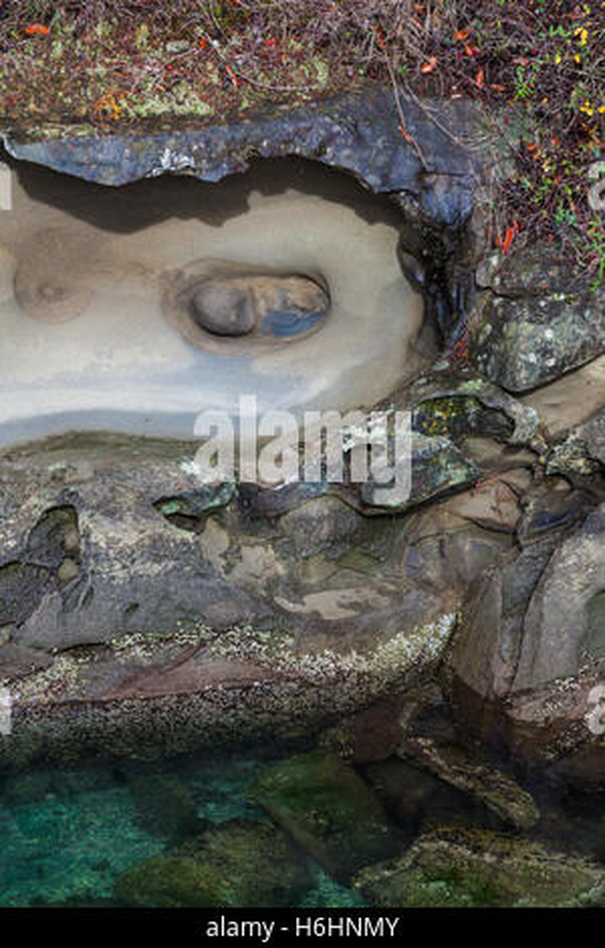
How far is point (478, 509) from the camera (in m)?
5.402
